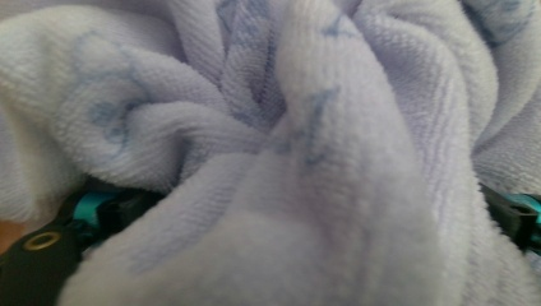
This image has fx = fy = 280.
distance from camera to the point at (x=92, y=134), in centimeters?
The depth is 7 centimeters.
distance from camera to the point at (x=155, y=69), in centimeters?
The depth is 7 centimeters.
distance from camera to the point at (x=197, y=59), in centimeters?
The depth is 8 centimeters.
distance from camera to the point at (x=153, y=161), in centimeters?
The depth is 8 centimeters.
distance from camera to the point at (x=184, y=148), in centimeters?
The depth is 8 centimeters.
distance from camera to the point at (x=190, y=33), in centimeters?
The depth is 8 centimeters.
